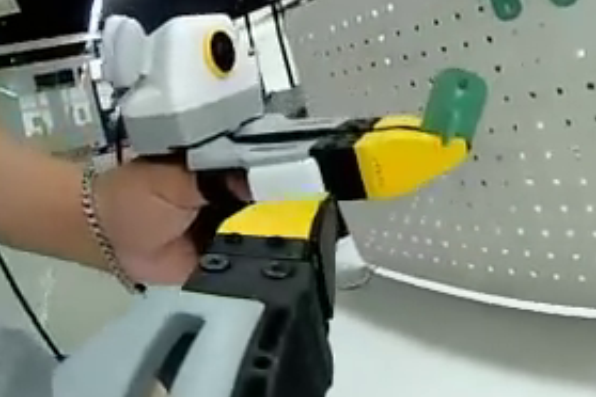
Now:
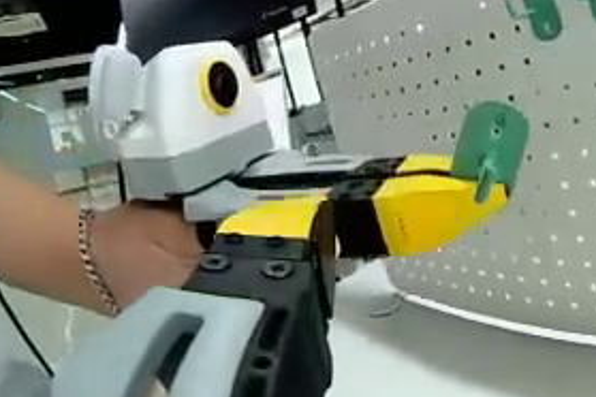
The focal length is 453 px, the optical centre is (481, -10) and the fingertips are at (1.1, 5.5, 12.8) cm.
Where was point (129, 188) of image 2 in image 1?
[129, 150]
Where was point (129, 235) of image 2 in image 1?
[131, 189]
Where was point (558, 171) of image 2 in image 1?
[517, 143]
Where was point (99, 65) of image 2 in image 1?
[113, 31]
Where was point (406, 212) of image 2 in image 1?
[383, 158]
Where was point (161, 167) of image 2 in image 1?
[167, 123]
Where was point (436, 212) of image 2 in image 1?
[408, 161]
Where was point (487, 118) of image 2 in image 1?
[451, 82]
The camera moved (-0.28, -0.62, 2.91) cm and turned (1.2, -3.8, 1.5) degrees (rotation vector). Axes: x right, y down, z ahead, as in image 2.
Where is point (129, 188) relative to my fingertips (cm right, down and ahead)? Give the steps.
Match in image 1: (129, 150)
Lens distortion: too large to triangulate
Depth ≈ 14.6 cm
Right of the camera ≈ -16.3 cm
Down from the camera ≈ 9.2 cm
Offset = (right, down, depth) − fingertips = (-16.3, 9.2, 14.6) − (1.1, 5.5, 12.8) = (-17.4, 3.7, 1.8) cm
If I closed now, would that point be between the fingertips? no
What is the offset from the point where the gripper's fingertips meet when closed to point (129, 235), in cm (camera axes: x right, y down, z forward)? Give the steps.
Match in image 1: (131, 189)
Lens distortion: too large to triangulate
Depth ≈ 13.6 cm
Right of the camera ≈ -16.1 cm
Down from the camera ≈ 11.3 cm
Offset = (right, down, depth) − fingertips = (-16.1, 11.3, 13.6) − (1.1, 5.5, 12.8) = (-17.2, 5.8, 0.8) cm
If I closed now, would that point be between the fingertips? no
